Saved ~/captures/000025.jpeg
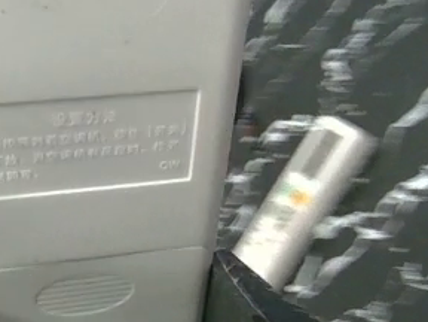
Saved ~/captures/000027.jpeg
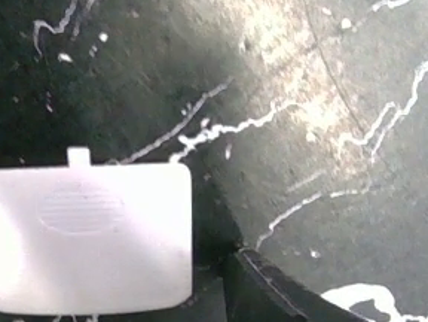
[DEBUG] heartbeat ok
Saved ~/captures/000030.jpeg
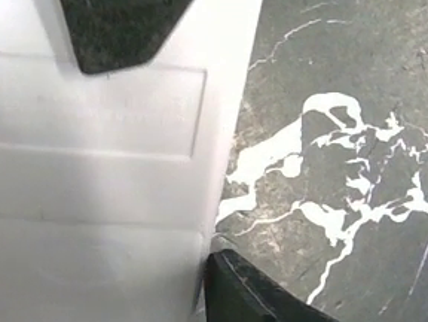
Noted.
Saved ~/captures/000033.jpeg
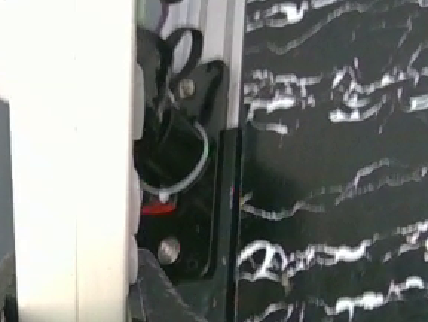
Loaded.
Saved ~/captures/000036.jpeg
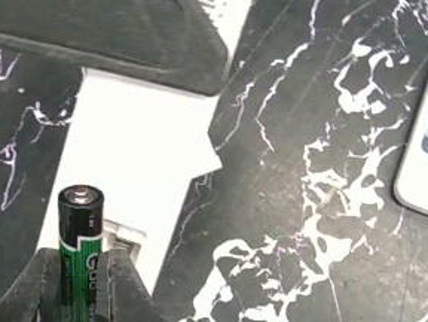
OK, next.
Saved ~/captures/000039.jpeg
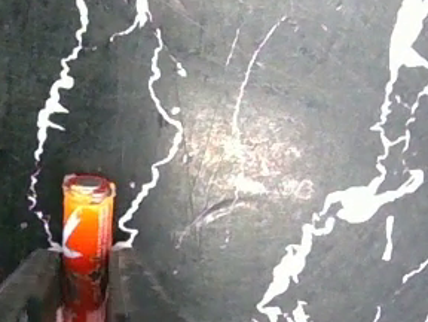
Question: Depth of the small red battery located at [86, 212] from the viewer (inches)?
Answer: 5.3

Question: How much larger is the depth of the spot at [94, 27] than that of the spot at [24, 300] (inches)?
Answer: 1.1

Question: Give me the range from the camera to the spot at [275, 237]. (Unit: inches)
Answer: 6.1

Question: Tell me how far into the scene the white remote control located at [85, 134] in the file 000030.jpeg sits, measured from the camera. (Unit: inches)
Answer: 4.5

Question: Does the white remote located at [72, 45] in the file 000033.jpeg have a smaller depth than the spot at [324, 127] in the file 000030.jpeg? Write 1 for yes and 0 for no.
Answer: 1

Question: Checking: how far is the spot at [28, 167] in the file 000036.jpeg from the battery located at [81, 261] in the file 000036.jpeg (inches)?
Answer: 10.3

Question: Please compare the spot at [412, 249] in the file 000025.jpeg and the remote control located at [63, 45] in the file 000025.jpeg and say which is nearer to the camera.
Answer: remote control located at [63, 45] in the file 000025.jpeg

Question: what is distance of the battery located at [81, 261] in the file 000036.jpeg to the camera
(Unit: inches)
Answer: 5.4

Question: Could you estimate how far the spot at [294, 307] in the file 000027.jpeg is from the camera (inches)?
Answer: 4.1

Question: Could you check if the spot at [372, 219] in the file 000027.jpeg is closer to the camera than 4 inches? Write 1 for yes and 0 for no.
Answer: 0

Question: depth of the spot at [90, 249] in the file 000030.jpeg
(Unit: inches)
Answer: 5.0

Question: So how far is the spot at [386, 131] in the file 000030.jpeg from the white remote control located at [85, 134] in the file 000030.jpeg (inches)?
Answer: 5.9

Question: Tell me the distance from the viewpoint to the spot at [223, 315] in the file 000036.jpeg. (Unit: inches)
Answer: 14.3

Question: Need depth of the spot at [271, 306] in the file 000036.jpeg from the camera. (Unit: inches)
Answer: 14.3

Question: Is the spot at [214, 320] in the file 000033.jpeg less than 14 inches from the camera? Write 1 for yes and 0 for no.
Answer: 0

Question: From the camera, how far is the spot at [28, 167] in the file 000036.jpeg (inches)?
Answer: 15.1

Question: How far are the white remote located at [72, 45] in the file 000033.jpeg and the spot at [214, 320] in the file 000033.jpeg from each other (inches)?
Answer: 14.6

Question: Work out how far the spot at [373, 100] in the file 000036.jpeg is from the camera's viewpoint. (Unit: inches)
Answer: 14.9

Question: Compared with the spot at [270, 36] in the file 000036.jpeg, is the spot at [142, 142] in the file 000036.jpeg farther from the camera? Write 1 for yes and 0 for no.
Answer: 0

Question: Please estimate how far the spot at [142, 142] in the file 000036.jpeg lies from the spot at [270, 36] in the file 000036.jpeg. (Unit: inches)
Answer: 9.2

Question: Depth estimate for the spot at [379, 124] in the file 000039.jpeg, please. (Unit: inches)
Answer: 5.9

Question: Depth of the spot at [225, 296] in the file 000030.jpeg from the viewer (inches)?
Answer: 4.9

